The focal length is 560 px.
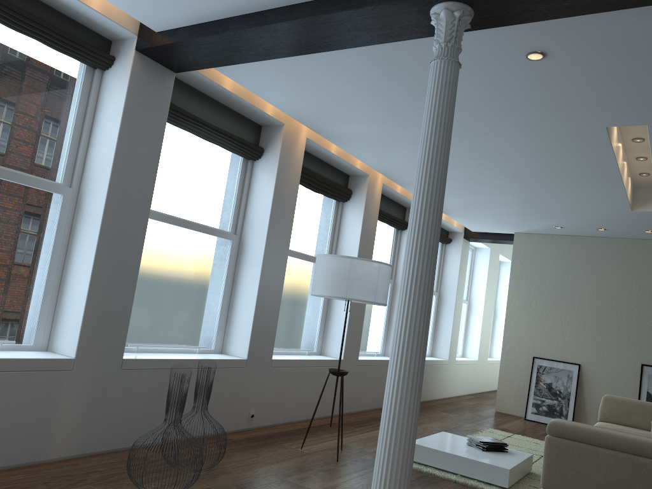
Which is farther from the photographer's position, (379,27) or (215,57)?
(215,57)

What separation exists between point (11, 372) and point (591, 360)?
26.2 ft

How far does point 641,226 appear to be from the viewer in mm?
7738

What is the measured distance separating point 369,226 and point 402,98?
290 cm

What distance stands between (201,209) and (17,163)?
68.3 inches

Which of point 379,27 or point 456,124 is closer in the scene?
point 379,27

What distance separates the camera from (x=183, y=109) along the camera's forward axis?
4.76 metres

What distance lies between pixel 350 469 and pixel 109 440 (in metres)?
1.88

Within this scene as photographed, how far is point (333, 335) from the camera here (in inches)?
277

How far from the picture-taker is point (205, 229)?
5.25m

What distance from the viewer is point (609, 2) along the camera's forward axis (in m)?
2.70

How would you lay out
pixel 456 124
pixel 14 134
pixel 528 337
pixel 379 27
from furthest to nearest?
1. pixel 528 337
2. pixel 456 124
3. pixel 14 134
4. pixel 379 27

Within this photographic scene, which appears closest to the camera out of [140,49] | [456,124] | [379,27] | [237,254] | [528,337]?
[379,27]

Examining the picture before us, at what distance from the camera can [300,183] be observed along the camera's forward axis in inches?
252

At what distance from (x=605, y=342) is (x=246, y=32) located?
24.5 ft

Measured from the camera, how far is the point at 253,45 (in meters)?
3.73

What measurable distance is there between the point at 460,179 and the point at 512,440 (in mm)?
3217

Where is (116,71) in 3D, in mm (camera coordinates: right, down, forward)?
(-1536, -1270, 4148)

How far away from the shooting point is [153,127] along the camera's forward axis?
14.0 feet

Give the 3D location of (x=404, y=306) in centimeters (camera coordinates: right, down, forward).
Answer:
(38, 30, 276)

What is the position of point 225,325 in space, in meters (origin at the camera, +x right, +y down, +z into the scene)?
(-0.99, 0.79, 5.56)

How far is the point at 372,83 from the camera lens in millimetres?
4298

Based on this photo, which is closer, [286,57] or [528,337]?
[286,57]
